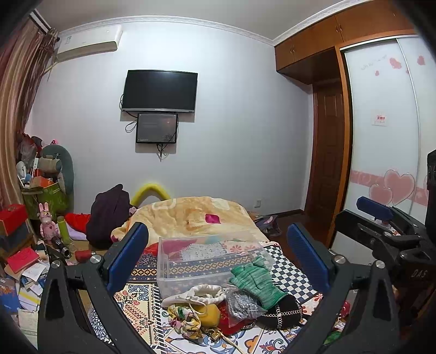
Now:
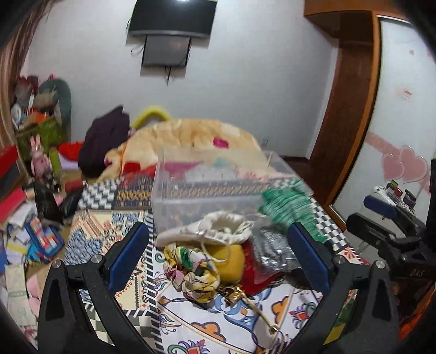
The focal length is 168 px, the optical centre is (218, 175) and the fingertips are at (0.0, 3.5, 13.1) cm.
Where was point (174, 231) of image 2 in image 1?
[172, 297]
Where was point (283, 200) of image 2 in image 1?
[246, 273]
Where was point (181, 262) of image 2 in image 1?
[178, 315]
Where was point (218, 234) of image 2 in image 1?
[199, 299]
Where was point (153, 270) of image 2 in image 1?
[161, 321]
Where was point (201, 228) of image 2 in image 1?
[188, 295]
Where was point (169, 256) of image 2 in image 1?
[171, 312]
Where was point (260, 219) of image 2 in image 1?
[231, 287]
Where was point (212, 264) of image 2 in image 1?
[196, 315]
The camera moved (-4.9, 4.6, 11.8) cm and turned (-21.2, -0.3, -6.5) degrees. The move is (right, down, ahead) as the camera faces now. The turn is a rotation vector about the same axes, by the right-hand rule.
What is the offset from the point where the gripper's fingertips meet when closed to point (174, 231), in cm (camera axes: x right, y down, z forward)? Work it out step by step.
In image 1: (172, 297)
Lens distortion: too large to triangulate
Depth: about 18.8 cm
Right of the camera: about -5.2 cm
Down from the camera: about 6.6 cm
Offset = (right, down, depth) - fingertips = (-5.2, 6.6, 18.8) - (0.0, 3.5, 13.1) = (-5.2, 3.1, 5.7) cm
Between the fingers? no
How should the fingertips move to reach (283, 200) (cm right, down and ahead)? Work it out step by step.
In image 1: (246, 273)
Lens distortion: significant, but it mostly cancels in the depth
Corrected for the turn = (246, 273) rotated by (21.2, 0.3, 6.5) degrees = (237, 204)
Shift in x = 237 - 283 = -46 px
Pixels from centre = 237 - 218 = 19 px
Depth = (focal length * move right - pixels from centre * move ahead) / shift = (168 * (-4.9) - 19 * 11.8) / (-46) = (-823.2 - 224.2) / (-46) = -1047.4 / (-46) = 22.8 cm
Right of the camera: about 9.5 cm
Down from the camera: about 3.6 cm
Offset = (right, down, depth) - fingertips = (9.5, 3.6, 22.8) - (0.0, 3.5, 13.1) = (9.5, 0.1, 9.7) cm
Between the fingers? no
